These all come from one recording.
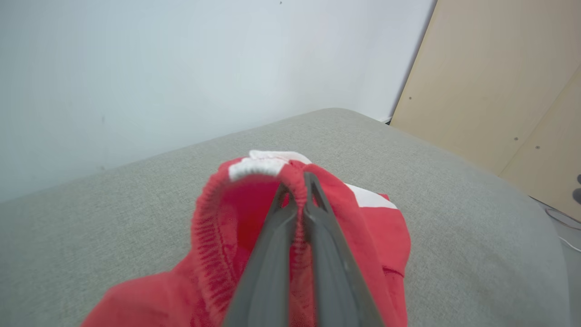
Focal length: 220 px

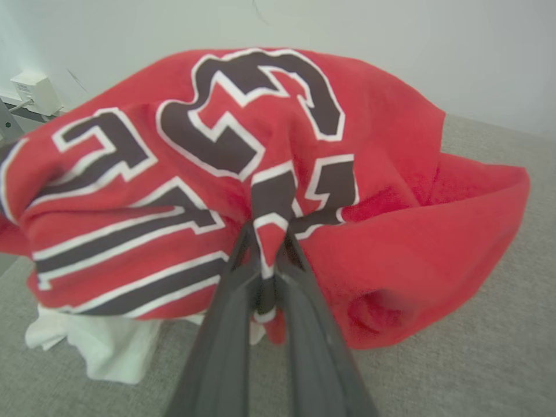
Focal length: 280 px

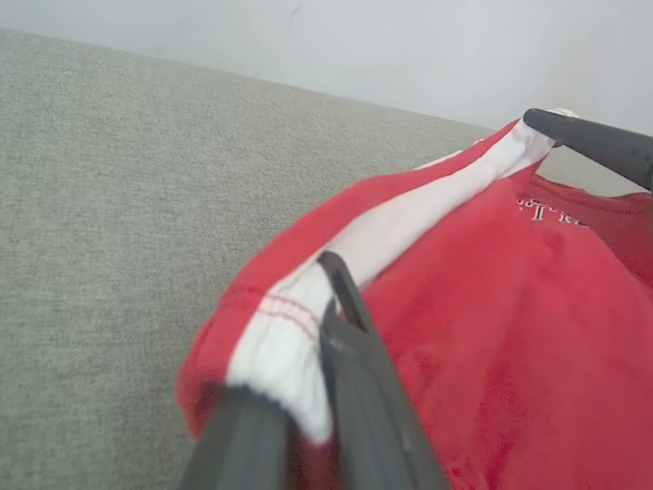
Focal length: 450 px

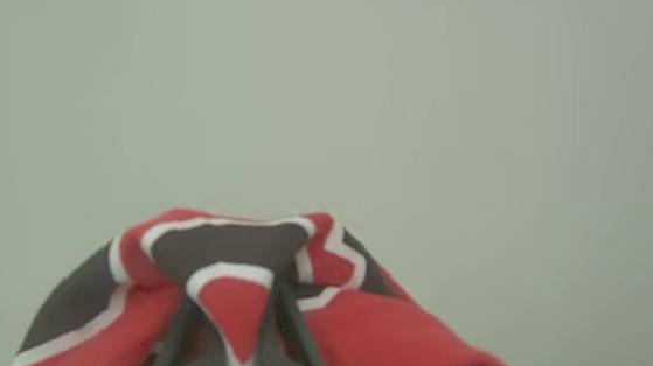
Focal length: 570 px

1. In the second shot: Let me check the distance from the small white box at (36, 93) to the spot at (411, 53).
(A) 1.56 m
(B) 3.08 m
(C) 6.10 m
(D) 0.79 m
(D) 0.79 m
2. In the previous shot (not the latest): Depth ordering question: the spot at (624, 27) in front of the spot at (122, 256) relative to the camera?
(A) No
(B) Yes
(A) No
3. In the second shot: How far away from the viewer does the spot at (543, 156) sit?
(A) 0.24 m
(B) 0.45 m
(A) 0.24 m
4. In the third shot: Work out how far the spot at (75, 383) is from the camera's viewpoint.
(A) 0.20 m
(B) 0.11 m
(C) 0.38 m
(B) 0.11 m
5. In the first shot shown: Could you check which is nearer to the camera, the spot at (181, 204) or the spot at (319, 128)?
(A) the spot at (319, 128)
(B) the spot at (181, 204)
(B) the spot at (181, 204)
